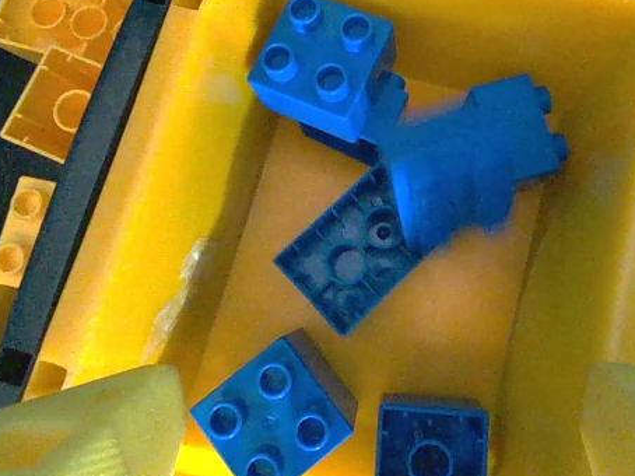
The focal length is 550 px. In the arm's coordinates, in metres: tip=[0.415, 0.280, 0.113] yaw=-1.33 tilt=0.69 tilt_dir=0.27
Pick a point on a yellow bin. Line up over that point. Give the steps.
Yellow bin: at (595, 128)
Spot straight below the gripper: (386, 355)
Gap right in the image ≈ 0.059 m
Gap up in the image ≈ 0.063 m
Image right, in the arm's axes = (cos(yaw), sin(yaw)) = (cos(-1.33), sin(-1.33)) = (0.238, -0.971)
Image up, in the arm's axes = (-sin(yaw), cos(yaw)) = (0.971, 0.238)
Move = gap right × image right + gap up × image up = 0.059 × (0.238, -0.971) + 0.063 × (0.971, 0.238) = (0.075, -0.042) m
Target = tip + move = (0.415, 0.280) + (0.075, -0.042) = (0.490, 0.238) m
Distance to move = √(0.075² + (-0.042)²) = 0.086 m
Lined up already (within 0.02 m)? 0.086 ≥ 0.02, so no
